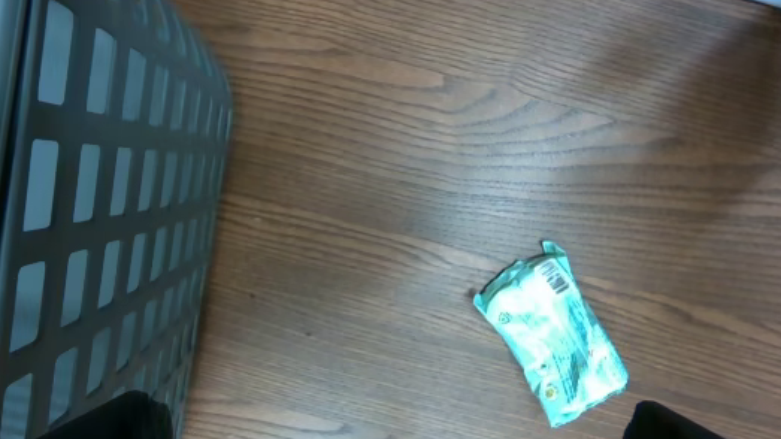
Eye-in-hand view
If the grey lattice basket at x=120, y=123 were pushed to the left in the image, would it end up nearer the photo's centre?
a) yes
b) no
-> b) no
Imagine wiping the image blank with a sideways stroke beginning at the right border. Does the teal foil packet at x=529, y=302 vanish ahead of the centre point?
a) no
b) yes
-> b) yes
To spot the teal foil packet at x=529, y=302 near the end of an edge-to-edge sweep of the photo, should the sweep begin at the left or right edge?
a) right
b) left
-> b) left
